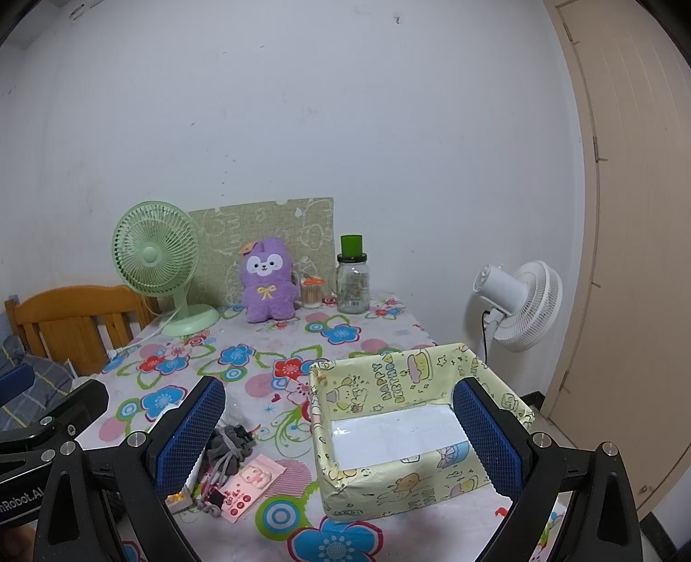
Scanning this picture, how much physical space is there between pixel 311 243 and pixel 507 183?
2.253ft

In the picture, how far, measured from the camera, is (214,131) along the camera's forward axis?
643 mm

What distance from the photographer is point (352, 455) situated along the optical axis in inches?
10.70

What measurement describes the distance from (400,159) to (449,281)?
0.409 meters

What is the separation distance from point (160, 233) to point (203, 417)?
55.1 centimetres

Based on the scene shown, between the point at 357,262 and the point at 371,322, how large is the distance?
5.61 inches

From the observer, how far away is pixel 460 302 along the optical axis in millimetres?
895

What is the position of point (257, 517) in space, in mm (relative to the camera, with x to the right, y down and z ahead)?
(-86, 231, 194)

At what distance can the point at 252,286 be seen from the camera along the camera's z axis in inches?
25.88

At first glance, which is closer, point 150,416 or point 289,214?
point 150,416

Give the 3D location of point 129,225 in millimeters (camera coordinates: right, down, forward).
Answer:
(-458, -129, 464)

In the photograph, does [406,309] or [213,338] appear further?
[406,309]

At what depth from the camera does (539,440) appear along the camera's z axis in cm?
5.9

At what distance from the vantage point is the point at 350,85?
663 millimetres

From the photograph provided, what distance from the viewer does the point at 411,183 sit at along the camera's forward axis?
76.7 cm

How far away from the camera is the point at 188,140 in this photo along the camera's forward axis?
2.079 feet

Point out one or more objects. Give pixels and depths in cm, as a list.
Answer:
- white floor fan (523,307): 68.7 cm
